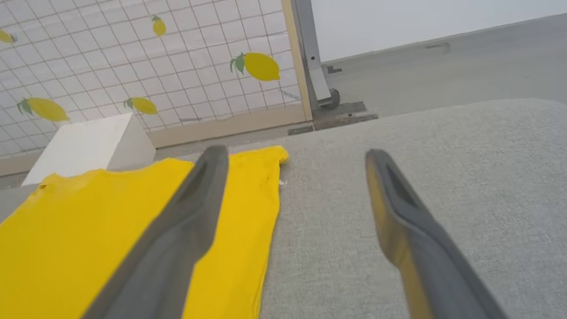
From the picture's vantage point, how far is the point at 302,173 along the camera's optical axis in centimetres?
36.2

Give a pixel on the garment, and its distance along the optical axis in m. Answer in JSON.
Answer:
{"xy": [64, 252], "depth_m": 0.339}

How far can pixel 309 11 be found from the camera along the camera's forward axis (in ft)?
2.948

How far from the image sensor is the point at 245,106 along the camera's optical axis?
0.928 metres

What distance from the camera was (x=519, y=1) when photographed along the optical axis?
0.930 m

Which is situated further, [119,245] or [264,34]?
[264,34]

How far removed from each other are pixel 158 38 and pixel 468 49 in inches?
35.79

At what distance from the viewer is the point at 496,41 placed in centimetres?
105.1

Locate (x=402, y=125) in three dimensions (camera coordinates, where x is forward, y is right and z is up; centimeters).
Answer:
(39.2, 13.4, 3.8)

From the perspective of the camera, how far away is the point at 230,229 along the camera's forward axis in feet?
1.060

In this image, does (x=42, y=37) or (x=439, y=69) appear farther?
(x=439, y=69)

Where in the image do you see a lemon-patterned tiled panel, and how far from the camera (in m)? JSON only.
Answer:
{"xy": [64, 26], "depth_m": 0.751}

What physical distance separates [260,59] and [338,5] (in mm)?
285

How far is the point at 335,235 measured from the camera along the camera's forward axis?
11.94 inches

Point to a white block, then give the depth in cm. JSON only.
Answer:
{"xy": [91, 149], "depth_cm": 85.1}

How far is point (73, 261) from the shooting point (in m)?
0.329

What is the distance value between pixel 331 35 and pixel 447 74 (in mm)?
354

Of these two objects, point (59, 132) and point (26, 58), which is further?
point (59, 132)

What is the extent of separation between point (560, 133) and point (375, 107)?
24.49 inches

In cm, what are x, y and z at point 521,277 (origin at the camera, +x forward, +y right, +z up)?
(25.5, 17.0, -8.4)
